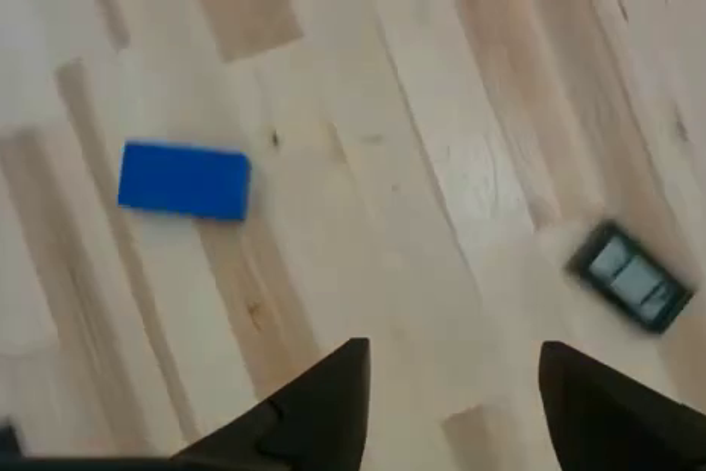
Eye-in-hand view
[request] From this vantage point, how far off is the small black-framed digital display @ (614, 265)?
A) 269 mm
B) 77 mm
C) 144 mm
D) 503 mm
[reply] A) 269 mm
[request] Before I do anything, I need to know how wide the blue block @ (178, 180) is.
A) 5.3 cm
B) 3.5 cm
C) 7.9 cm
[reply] B) 3.5 cm
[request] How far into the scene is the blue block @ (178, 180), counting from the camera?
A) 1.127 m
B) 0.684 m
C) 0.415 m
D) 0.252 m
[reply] D) 0.252 m
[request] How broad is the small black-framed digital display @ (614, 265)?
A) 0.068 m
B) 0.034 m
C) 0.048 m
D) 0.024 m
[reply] B) 0.034 m
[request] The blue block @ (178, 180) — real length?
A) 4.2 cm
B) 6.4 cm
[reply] B) 6.4 cm
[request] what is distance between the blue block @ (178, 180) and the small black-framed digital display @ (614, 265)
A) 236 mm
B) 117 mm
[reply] A) 236 mm
